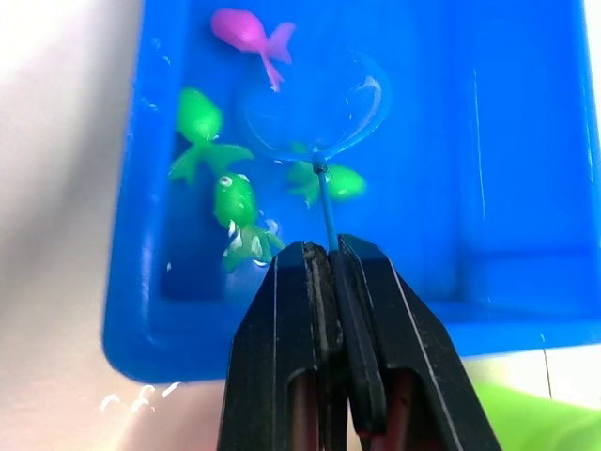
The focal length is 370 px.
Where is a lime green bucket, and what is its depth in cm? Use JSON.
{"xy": [573, 423], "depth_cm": 14.3}
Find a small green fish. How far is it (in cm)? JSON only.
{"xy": [237, 213], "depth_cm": 15.2}
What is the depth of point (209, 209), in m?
0.155
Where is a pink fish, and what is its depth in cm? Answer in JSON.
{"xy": [237, 27], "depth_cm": 15.9}
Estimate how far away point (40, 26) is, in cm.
14.4
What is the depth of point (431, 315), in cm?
6.5
